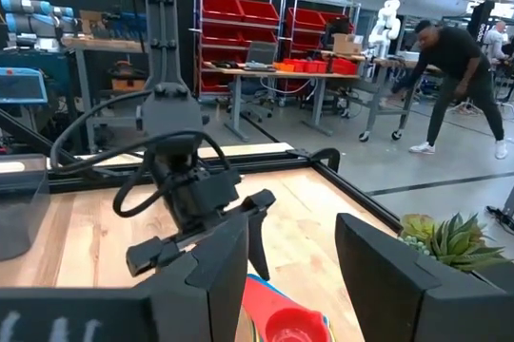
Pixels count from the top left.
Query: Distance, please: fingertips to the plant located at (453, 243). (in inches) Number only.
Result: 14.0
